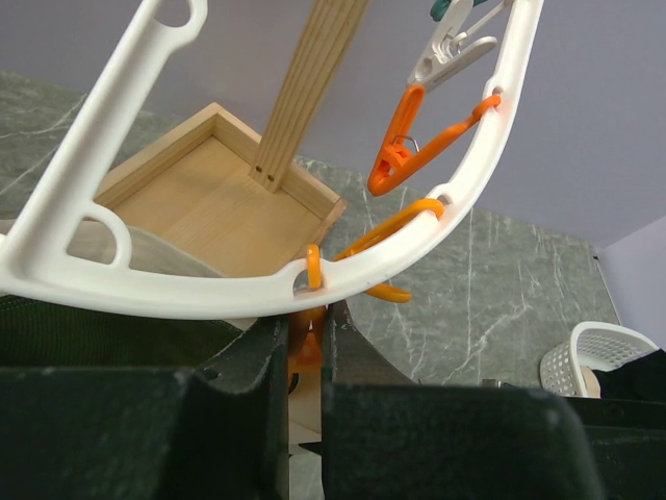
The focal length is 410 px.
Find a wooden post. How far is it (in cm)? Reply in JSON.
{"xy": [334, 21], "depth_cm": 38.2}
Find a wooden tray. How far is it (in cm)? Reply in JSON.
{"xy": [188, 190], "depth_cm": 53.7}
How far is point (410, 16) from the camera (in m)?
0.474
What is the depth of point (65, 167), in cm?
9.8
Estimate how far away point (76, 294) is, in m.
0.096
